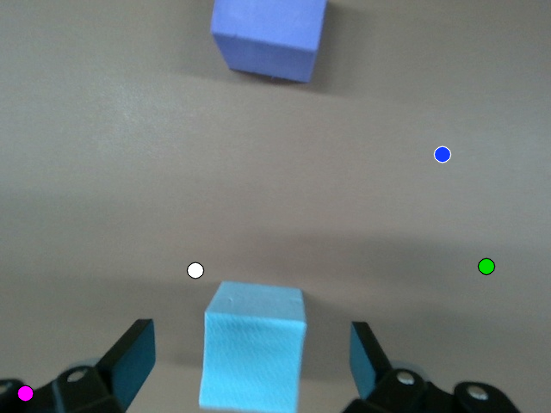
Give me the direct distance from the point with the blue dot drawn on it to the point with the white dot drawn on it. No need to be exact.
approx 202 millimetres
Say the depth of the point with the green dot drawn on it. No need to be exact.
Maybe 250 millimetres.
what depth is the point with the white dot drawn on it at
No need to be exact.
Roughly 251 millimetres from the viewpoint.
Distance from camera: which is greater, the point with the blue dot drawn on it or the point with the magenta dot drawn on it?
Farther: the point with the blue dot drawn on it
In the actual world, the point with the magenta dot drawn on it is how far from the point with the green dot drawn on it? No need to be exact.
~279 millimetres
